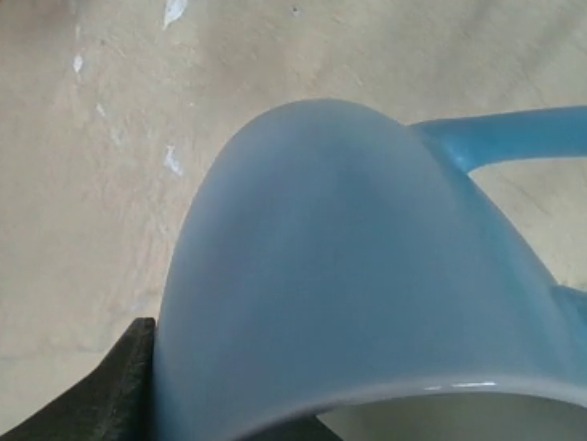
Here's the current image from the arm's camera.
Depth comparison between pixel x=461, y=77 and pixel x=220, y=406: which is farther? Pixel x=461, y=77
Is pixel x=461, y=87 less than 60 cm from the camera? (yes/no) Yes
Guess how far pixel x=36, y=12 is from the lens. 21.6 cm
What depth does the camera see pixel x=525, y=98 at? 24.0 cm
If you stretched a string from pixel x=525, y=98 straight to pixel x=257, y=4, how long would it be? 10.5 cm
If I drew a straight line from pixel x=321, y=21 to pixel x=36, y=12, how long would it be? 10.2 cm
camera to pixel x=321, y=21 distance pls 22.3 cm
